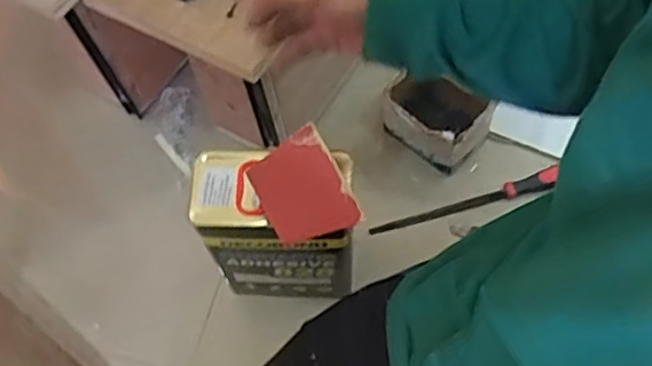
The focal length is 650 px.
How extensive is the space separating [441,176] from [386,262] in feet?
0.517

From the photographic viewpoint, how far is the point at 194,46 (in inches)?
27.85

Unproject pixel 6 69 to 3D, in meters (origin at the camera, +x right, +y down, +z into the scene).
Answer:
(-0.516, -0.184, 1.071)

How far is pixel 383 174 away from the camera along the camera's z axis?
94.3 centimetres

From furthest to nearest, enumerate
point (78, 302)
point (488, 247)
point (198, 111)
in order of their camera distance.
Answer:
point (198, 111), point (78, 302), point (488, 247)

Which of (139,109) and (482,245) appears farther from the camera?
(139,109)

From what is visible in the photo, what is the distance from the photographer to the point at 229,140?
935 millimetres

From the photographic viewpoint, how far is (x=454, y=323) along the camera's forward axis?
52.9 centimetres

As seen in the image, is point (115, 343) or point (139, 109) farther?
point (139, 109)

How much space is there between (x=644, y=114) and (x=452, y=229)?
584mm

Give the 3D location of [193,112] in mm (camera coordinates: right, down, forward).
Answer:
(-199, -106, 985)

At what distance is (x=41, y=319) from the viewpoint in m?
0.339

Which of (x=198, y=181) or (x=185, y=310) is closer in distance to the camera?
(x=198, y=181)

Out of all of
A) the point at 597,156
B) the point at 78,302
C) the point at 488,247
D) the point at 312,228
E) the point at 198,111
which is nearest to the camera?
the point at 597,156

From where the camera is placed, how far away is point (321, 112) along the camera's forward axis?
3.084 ft

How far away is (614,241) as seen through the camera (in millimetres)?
345

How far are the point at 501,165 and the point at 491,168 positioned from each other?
1.5 centimetres

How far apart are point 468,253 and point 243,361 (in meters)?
0.313

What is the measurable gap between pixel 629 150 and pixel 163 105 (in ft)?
2.547

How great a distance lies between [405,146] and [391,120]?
0.059 meters

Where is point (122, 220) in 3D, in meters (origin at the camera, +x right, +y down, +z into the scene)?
(-0.278, 0.051, 0.895)

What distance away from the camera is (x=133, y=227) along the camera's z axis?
0.899 meters

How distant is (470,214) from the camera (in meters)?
0.885
